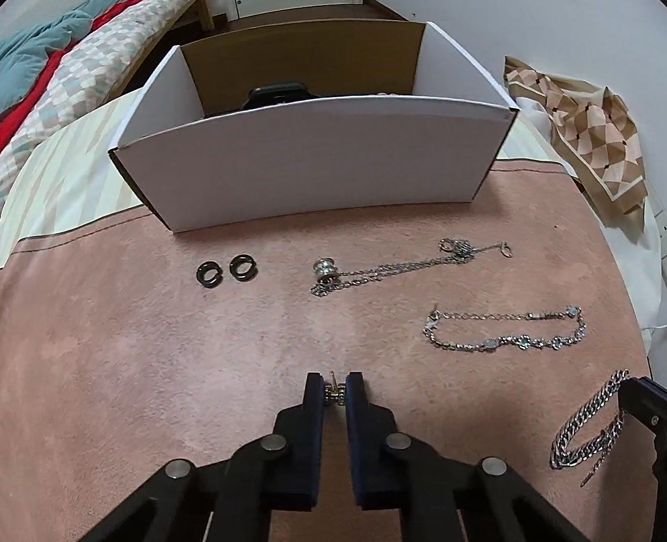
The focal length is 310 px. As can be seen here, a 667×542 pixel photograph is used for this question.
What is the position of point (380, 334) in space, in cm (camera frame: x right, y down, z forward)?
(2.1, 2.8, 13.6)

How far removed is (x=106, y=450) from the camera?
0.107 metres

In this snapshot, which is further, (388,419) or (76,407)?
(76,407)

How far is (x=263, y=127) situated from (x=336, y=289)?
8.0 cm

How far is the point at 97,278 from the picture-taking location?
152 millimetres

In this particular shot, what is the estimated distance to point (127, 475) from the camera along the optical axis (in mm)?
103

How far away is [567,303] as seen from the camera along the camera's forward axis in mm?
141

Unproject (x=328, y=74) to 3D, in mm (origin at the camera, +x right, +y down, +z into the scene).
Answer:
(-3, -147, 198)

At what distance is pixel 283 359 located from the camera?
0.132 m

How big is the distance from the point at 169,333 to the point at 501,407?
0.165 m

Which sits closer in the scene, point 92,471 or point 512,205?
point 92,471

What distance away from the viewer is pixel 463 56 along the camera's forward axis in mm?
134

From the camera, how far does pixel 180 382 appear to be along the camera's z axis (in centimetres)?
12.6

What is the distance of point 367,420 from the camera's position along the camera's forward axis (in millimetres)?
88

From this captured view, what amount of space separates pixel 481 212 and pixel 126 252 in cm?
21.6

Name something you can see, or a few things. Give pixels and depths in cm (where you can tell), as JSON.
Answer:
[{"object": "open white box", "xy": [320, 160], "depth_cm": 13.1}, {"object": "silver bead", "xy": [325, 270], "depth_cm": 14.3}, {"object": "small gold earring", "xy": [333, 391], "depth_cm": 12.4}, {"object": "blue-stone bracelet", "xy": [507, 331]}, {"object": "pink blanket", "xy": [128, 387], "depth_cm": 12.4}]

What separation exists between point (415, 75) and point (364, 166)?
0.430 ft

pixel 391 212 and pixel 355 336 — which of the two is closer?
pixel 355 336
